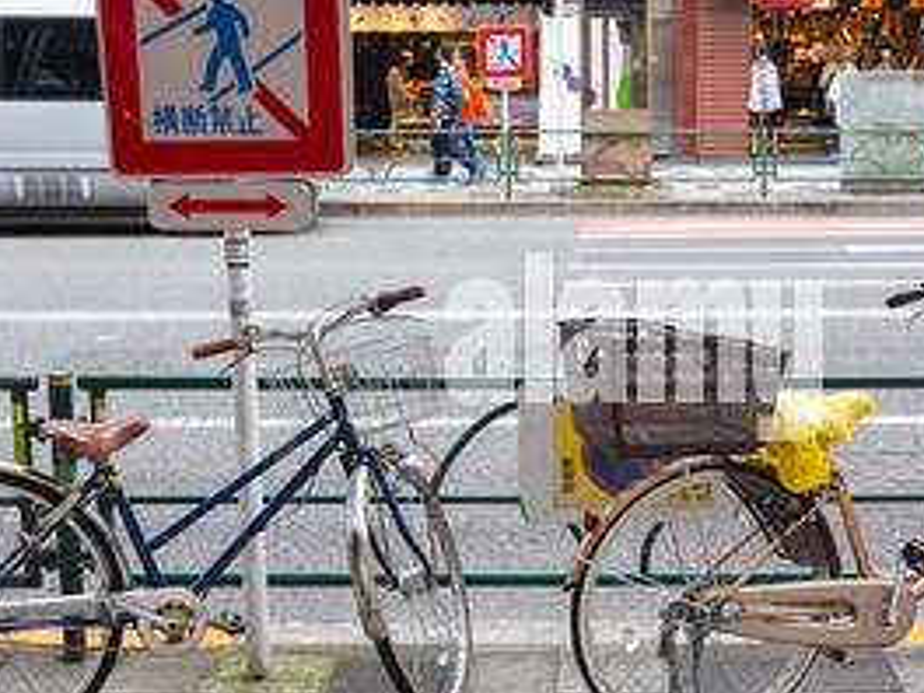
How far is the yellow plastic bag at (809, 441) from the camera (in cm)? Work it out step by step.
Edge pixels: (757, 457), (872, 396)
True span ≈ 35.0 cm
Span in the image = √((872 - 757)² + (457 - 396)²) = 130 px
Focal length ≈ 1490 px
Depth = focal length · true span / span in the image = 1490 · 35.0 / 130 = 401.2 cm
